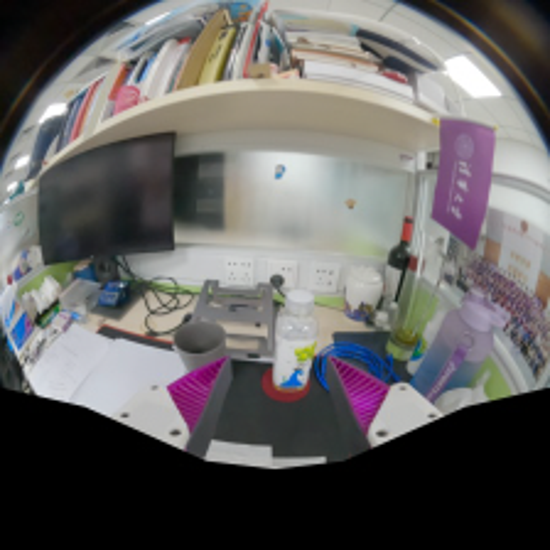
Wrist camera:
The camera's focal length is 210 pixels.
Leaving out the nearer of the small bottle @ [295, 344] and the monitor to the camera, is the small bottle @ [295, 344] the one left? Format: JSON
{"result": "no"}
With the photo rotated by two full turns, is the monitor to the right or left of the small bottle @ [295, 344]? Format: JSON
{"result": "left"}
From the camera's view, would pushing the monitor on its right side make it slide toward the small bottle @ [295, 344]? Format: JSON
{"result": "no"}
